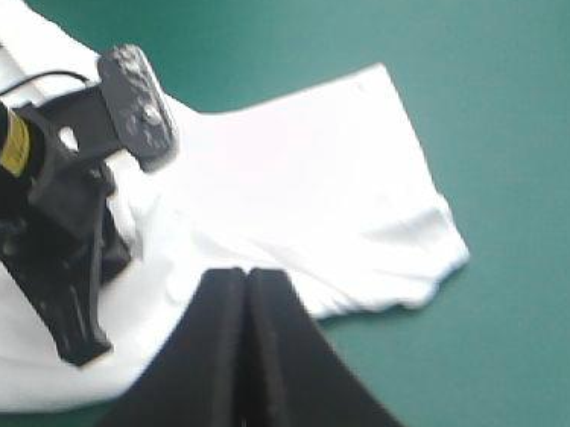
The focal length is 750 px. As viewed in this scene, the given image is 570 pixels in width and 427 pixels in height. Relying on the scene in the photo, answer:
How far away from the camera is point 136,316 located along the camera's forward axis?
0.457 meters

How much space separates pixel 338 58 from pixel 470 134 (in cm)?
11.2

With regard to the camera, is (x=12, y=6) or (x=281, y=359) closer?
(x=281, y=359)

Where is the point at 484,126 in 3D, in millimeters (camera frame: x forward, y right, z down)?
(519, 135, -60)

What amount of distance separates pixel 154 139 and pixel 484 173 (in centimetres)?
24.1

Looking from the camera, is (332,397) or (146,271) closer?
(332,397)

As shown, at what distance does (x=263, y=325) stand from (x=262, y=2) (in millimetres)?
519

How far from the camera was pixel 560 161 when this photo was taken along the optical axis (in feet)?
1.651

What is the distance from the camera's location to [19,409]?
0.449 m

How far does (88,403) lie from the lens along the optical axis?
44.9 centimetres

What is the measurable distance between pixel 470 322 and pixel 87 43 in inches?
13.82

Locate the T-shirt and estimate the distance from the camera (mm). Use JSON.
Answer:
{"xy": [315, 161], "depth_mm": 514}

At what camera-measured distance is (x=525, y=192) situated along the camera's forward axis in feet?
1.624

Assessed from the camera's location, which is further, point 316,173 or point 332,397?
point 316,173

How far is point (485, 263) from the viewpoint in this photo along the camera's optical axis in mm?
476

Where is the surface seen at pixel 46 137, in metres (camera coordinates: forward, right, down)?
(0.351, -0.114, -0.036)

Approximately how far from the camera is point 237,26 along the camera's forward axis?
57.5 centimetres

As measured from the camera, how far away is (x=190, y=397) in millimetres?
83
